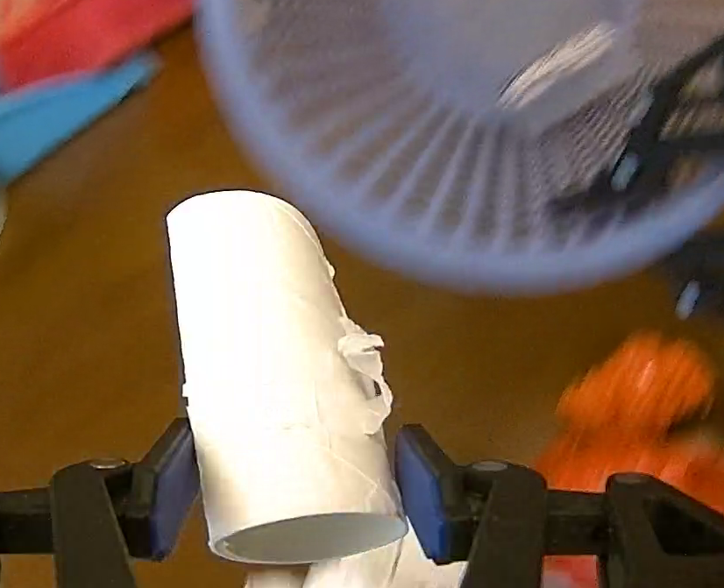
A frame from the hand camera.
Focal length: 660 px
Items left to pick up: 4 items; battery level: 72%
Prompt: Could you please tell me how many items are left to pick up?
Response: 4 items

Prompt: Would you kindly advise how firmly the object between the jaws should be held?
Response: Gently, to avoid crushing it

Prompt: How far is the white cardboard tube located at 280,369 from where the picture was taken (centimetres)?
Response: 13.5

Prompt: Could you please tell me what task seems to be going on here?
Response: Gripping a white tube

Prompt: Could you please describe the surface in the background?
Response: Brown, wood-like surface

